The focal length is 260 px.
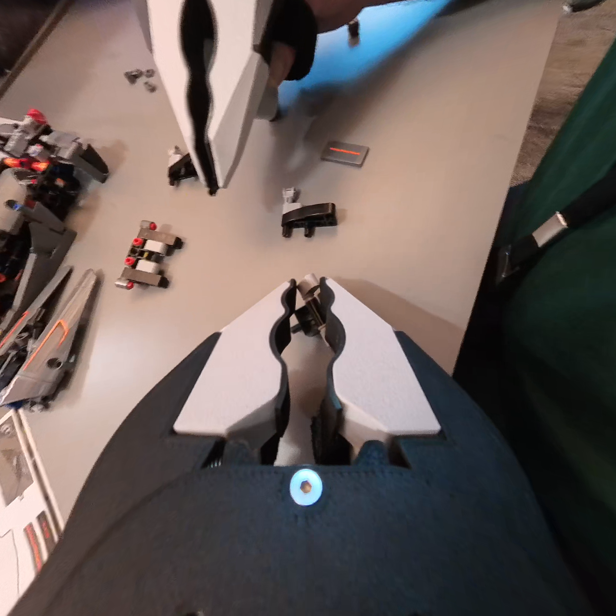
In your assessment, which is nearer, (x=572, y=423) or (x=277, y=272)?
(x=572, y=423)

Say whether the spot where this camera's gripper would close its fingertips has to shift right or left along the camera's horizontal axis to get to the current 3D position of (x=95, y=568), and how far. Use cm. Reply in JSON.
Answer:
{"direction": "left", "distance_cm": 3.3}

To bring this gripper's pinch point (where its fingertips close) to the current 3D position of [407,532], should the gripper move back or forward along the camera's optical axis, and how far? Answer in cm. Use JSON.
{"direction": "back", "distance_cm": 10.8}

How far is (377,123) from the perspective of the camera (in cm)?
19.4

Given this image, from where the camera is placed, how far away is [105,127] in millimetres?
267

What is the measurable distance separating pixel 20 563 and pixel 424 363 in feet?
0.882

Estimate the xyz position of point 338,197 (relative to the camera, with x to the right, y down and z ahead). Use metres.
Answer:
(0.022, -0.079, 0.184)

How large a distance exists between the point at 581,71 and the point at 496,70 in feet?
4.496

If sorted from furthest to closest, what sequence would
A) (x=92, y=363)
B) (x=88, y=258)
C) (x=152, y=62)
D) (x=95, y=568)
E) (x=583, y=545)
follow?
(x=152, y=62), (x=88, y=258), (x=92, y=363), (x=583, y=545), (x=95, y=568)

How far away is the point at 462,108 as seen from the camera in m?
0.181

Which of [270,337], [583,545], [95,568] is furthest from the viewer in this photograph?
[583,545]

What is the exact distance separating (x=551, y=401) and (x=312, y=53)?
213 mm

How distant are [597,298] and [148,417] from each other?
0.493 ft

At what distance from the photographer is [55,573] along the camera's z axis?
42 millimetres

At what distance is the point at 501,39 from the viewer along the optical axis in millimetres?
189

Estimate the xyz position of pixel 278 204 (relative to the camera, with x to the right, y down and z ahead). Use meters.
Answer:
(-0.022, -0.078, 0.194)

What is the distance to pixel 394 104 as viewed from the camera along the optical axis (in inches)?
7.69

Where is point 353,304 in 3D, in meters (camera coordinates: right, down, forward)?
(0.019, -0.001, 0.109)

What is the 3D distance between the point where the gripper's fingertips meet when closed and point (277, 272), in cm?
3.5

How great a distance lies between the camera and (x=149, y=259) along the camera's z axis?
0.195 meters

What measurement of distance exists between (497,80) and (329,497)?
269 mm

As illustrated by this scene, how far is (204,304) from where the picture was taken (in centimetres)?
18.4

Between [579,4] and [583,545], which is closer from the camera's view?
[583,545]

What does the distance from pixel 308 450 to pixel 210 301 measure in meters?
0.116

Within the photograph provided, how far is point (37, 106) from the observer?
0.308 meters

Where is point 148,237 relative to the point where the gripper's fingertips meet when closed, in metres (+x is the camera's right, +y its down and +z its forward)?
(-0.121, -0.038, 0.044)
